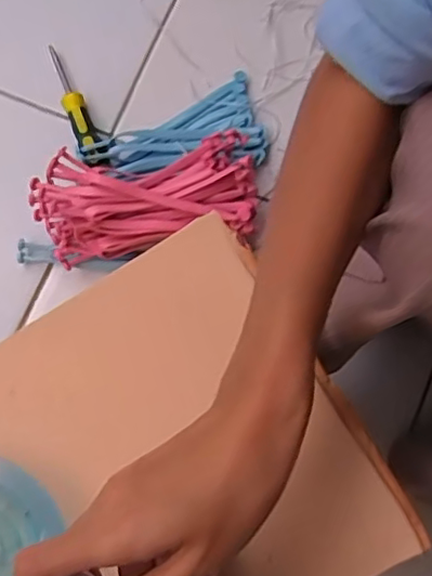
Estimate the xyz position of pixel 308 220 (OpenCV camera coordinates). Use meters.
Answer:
(0.044, -0.033, 0.306)

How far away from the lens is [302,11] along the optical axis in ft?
2.264

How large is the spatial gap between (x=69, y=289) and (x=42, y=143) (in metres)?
0.169

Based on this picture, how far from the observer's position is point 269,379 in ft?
0.918

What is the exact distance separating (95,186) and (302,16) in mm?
305

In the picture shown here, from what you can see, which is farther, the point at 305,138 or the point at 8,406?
the point at 8,406

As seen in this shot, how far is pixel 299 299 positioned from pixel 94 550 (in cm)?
13.8

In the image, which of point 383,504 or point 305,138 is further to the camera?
point 383,504

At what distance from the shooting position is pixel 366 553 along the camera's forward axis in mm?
376

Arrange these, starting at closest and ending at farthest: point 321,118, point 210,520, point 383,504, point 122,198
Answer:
point 210,520
point 321,118
point 383,504
point 122,198

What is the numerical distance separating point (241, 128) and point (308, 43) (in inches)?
5.18

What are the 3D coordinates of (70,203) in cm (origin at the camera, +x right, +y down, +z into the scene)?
(-13.9, -8.1, 59.6)

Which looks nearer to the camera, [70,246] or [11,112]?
[70,246]

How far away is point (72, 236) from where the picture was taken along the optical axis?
612mm

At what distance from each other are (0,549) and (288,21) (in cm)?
58.3

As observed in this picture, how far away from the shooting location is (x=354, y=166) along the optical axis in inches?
12.32

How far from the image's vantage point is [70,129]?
0.679 m

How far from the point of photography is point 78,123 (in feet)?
2.110

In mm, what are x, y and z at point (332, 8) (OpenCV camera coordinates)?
(59, -142, 321)

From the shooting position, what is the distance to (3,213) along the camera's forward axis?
670 millimetres

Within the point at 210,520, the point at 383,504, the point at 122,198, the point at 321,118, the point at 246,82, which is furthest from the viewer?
the point at 246,82

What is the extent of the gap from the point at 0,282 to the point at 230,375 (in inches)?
17.11

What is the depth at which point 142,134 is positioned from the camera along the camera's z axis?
649 millimetres
